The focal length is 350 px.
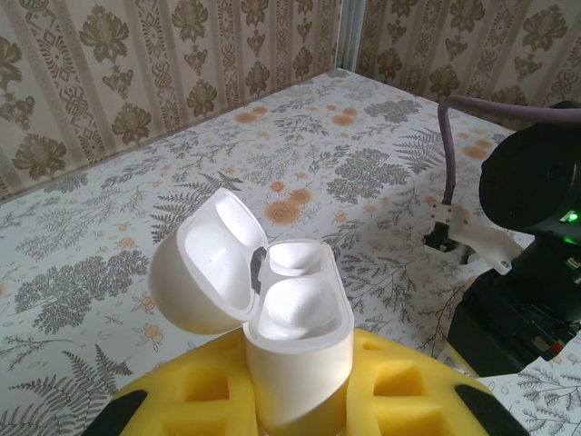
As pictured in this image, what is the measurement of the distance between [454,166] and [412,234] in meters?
0.19

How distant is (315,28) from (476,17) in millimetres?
328

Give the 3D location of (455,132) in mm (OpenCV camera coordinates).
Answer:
(300, -160, 653)

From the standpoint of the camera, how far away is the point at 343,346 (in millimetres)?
62

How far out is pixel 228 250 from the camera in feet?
0.26

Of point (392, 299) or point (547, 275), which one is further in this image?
point (392, 299)

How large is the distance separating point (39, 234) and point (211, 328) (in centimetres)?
46.7

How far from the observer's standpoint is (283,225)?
0.46 m

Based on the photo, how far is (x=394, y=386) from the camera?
7.1 centimetres

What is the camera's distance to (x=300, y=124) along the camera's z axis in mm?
648

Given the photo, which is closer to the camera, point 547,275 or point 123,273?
point 547,275

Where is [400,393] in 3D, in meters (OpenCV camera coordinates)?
(0.022, 0.035, 0.071)

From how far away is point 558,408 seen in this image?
0.30m

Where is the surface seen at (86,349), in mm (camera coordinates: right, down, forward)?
(-192, 121, 324)

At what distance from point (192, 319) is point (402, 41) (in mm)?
887

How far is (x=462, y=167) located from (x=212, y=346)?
0.58m

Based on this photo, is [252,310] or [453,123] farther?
[453,123]

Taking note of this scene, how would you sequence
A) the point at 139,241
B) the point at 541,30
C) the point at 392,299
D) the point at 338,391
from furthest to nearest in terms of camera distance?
the point at 541,30, the point at 139,241, the point at 392,299, the point at 338,391

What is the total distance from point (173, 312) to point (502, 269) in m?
0.27

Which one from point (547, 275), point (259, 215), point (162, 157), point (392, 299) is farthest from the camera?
point (162, 157)

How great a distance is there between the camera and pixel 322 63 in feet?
2.86

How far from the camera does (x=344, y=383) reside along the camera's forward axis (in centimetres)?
6.5

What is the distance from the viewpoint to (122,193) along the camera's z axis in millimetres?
489
